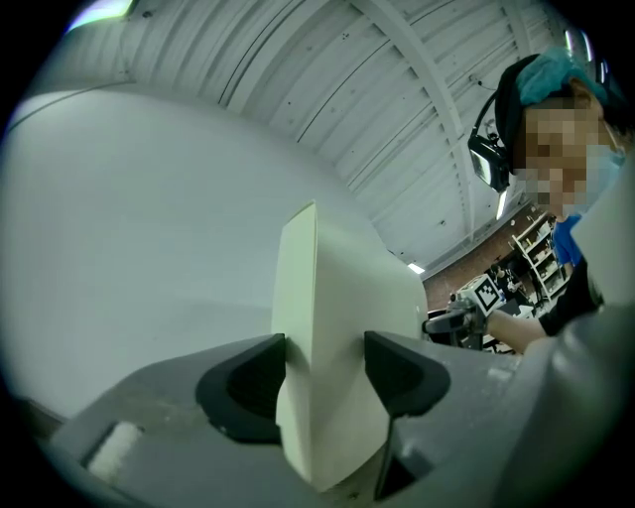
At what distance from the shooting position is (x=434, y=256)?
405.1cm

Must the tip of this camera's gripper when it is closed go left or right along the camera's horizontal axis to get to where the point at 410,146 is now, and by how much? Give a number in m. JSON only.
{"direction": "right", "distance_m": 0.979}

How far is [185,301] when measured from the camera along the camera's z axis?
144 millimetres

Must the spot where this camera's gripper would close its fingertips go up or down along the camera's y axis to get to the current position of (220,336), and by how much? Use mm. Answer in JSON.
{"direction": "down", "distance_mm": 44}

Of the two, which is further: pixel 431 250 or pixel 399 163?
pixel 431 250

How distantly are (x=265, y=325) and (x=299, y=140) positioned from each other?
145.7 cm

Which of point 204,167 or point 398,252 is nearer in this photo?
point 204,167

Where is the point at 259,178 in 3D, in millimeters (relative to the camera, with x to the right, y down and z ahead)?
(-193, -247, 411)

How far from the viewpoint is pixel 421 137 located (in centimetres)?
120.8

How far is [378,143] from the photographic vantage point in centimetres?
124.7

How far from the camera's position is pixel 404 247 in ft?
10.280

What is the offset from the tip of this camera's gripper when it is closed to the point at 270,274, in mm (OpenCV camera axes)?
(-98, -24, 142)

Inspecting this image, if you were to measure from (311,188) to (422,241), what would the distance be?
3.443 m

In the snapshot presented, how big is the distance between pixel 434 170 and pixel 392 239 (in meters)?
1.454

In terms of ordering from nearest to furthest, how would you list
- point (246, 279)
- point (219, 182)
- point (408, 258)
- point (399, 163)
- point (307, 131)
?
point (246, 279) → point (219, 182) → point (307, 131) → point (399, 163) → point (408, 258)

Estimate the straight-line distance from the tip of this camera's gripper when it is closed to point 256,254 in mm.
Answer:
202

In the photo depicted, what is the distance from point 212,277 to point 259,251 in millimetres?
98

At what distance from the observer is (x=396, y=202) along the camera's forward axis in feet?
6.490

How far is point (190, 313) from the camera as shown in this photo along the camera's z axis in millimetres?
141

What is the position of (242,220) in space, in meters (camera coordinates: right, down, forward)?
(-0.161, -0.076, 0.279)

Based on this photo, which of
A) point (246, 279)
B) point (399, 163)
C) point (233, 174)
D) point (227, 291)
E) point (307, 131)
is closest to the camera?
point (227, 291)

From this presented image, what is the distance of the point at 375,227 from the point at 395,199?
1.842ft

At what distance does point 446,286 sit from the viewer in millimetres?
3882

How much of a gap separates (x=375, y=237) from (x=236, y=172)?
683 millimetres

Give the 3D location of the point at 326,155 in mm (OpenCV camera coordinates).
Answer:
(49, -989, 1273)

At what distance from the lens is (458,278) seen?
144.38 inches

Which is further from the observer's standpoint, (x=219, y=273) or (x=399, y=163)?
(x=399, y=163)
